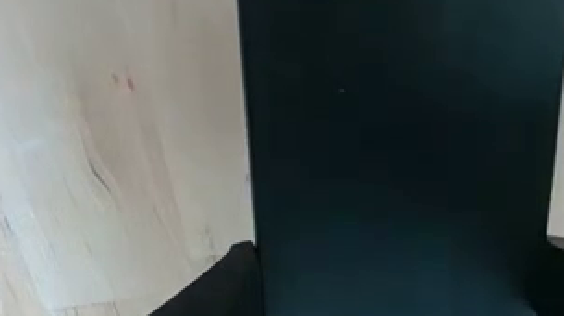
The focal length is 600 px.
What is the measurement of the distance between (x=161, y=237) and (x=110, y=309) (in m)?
0.028

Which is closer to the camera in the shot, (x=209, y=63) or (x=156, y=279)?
(x=209, y=63)

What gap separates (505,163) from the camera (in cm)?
9.2

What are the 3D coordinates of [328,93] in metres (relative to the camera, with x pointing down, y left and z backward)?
(-0.010, -0.007, -0.090)

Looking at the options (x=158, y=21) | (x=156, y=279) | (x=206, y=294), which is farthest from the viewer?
(x=156, y=279)

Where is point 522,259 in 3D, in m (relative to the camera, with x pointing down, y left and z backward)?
(0.017, -0.040, -0.096)

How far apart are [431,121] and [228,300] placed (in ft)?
0.130

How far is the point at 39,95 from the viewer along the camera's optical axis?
0.152 meters

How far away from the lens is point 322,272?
9.9 centimetres

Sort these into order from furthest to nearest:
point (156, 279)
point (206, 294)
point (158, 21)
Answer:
point (156, 279) > point (158, 21) > point (206, 294)

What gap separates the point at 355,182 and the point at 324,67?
1.9 cm

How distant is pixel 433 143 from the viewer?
0.299 feet

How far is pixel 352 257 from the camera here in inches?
3.85

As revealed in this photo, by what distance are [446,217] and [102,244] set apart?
10.3 centimetres

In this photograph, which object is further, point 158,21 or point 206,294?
point 158,21

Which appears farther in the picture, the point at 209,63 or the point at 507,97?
the point at 209,63

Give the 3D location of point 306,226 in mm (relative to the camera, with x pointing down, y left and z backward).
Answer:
(11, -4, -97)

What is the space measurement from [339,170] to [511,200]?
2.8 cm

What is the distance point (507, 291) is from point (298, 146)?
4.3 cm

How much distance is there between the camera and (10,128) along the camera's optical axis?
155 millimetres

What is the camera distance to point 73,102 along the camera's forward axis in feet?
0.498

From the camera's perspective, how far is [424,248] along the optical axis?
97mm

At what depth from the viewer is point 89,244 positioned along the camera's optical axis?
16.5 centimetres
